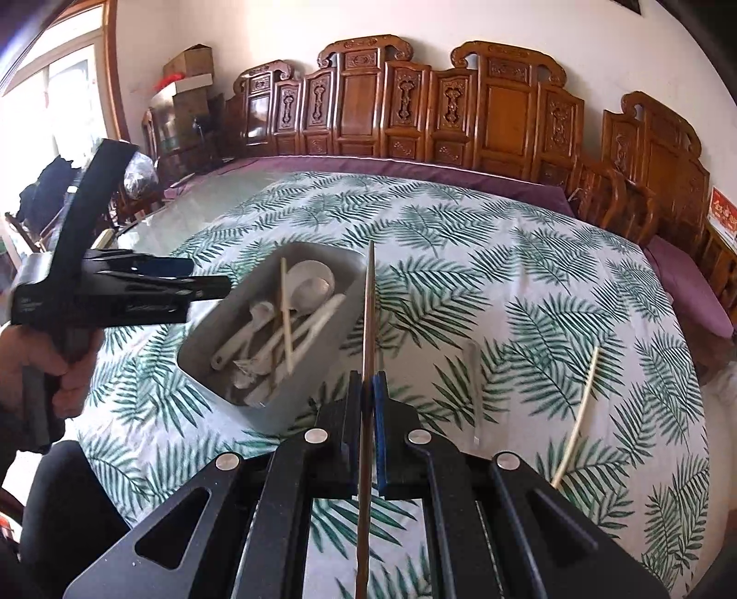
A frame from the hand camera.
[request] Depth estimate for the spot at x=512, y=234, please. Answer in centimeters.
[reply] 44.3
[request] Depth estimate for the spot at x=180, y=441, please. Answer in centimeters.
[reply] 20.8
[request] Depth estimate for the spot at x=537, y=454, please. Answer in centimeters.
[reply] 18.8
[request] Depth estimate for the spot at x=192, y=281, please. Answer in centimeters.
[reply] 17.2
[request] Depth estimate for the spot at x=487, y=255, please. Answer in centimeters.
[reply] 39.4
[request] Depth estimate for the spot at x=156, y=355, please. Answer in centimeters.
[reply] 28.3
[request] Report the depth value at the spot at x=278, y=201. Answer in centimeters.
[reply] 58.8
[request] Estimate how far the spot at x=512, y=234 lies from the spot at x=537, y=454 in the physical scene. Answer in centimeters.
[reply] 37.9
